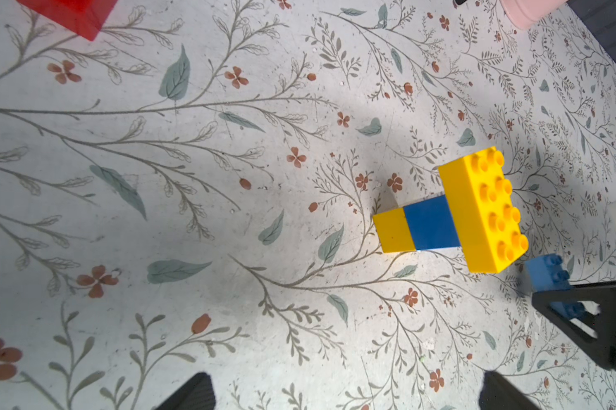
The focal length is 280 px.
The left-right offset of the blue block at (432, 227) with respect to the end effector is 57 millimetres to the right.
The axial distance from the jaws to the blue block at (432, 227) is 98 millimetres.
